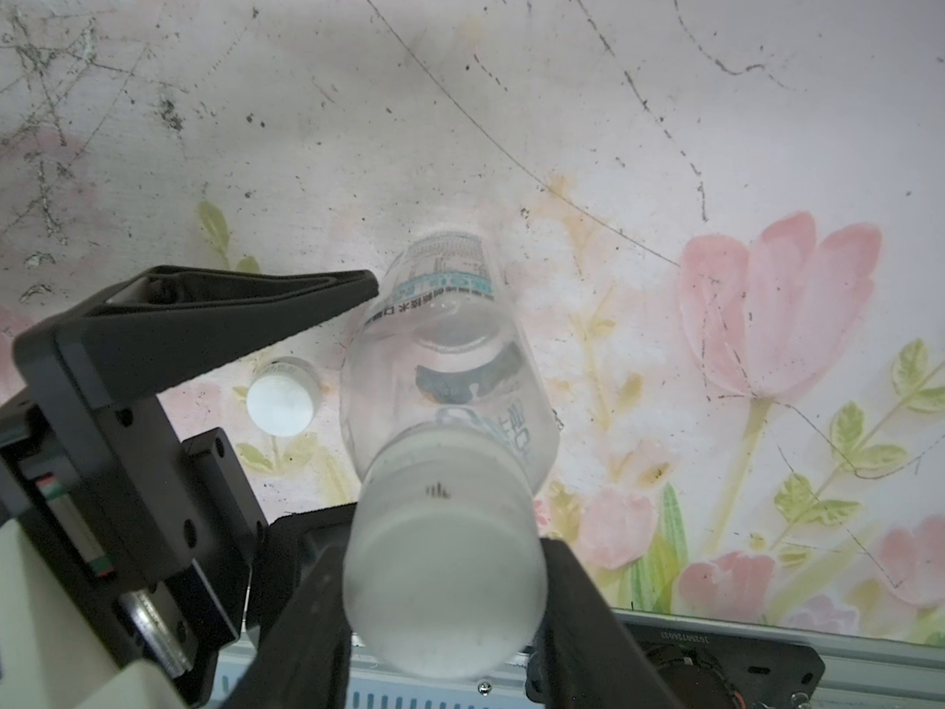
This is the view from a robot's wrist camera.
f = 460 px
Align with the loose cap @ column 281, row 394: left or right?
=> Looks like left.
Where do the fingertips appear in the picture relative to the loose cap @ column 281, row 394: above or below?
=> The fingertips appear below the loose cap @ column 281, row 394 in the picture.
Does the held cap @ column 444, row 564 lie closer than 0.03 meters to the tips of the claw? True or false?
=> true
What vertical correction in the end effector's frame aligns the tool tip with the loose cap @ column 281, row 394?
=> You'd move 0.069 meters down.
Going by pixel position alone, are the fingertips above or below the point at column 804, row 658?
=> The fingertips appear above the point at column 804, row 658 in the shot.
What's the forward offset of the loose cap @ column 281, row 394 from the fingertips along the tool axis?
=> The loose cap @ column 281, row 394: 0.148 meters.
